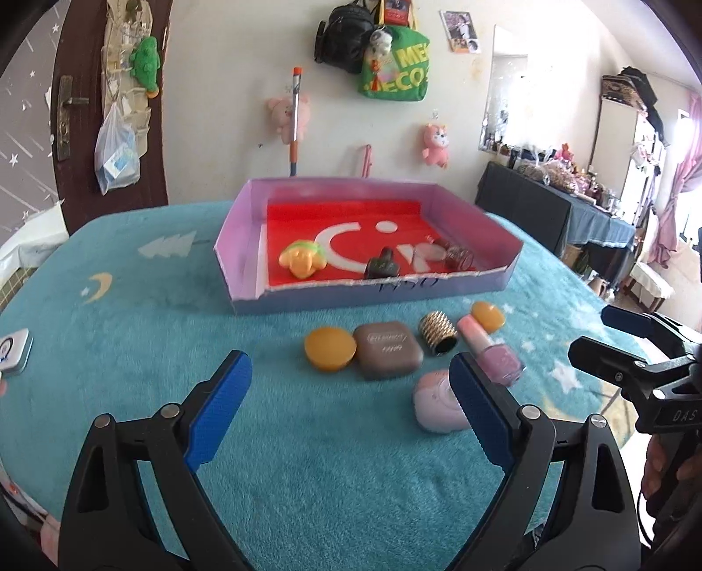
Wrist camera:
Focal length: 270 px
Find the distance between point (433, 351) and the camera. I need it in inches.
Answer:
8.0 inches
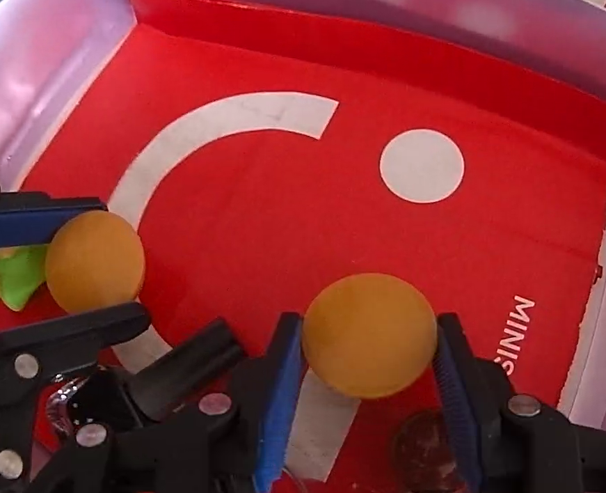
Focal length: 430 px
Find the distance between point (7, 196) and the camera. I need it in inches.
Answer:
4.8 inches
